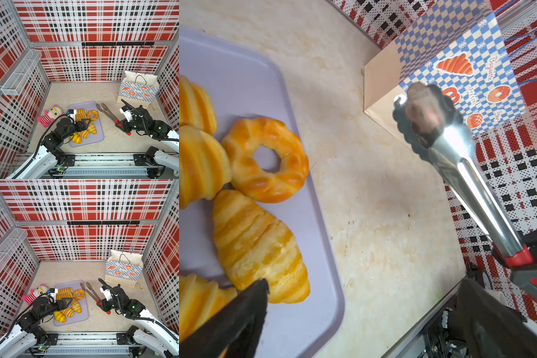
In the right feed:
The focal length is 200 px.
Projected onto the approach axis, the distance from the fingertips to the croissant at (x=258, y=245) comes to 8.4 cm.
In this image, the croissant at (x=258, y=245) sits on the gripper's left.
